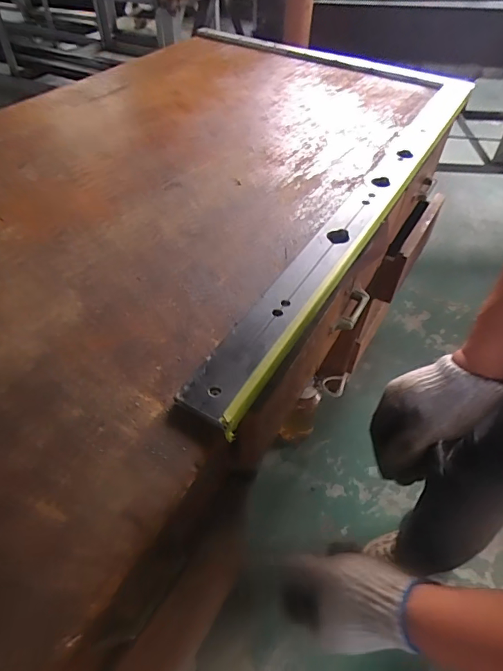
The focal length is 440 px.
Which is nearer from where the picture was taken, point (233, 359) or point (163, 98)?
point (233, 359)

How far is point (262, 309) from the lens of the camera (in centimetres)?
40.6

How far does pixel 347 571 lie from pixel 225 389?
0.201 m

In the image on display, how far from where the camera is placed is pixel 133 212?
1.717 ft

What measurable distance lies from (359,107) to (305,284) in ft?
1.684

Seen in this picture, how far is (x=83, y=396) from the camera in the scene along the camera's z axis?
1.131ft

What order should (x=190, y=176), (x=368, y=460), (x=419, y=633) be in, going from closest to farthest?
(x=419, y=633) → (x=190, y=176) → (x=368, y=460)

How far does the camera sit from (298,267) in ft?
1.477

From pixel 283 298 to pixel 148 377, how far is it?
5.71 inches

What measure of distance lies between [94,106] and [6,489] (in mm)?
672

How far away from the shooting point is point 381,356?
1.375 meters

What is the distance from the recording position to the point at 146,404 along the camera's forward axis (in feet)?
1.122

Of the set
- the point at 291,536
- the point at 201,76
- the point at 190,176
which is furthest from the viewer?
the point at 291,536

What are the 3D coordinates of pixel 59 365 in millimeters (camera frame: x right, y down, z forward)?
(-159, 25, 365)

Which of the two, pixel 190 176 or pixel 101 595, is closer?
pixel 101 595

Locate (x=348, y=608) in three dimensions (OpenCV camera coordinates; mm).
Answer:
(83, 232, 373)

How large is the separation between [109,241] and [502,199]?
217.4 centimetres

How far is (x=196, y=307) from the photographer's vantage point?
1.369 feet

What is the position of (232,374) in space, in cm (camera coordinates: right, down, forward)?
(-1.5, 3.1, 35.5)

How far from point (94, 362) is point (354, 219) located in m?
0.331

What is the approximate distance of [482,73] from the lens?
1576 mm

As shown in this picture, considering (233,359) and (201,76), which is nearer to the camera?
(233,359)

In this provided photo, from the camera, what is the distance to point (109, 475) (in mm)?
302
